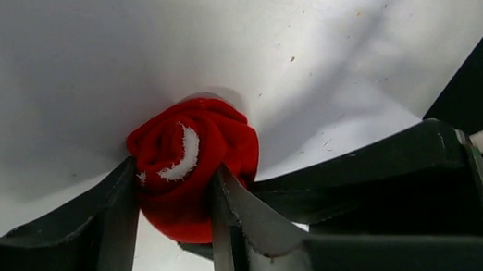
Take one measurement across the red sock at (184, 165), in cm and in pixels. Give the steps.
True size: about 5.8 cm
Edges: (148, 219), (227, 103)
Size in the image = sqrt((227 - 148)^2 + (219 - 103)^2) = 140 px
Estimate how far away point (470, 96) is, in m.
0.343
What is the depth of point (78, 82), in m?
0.113
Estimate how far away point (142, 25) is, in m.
0.113
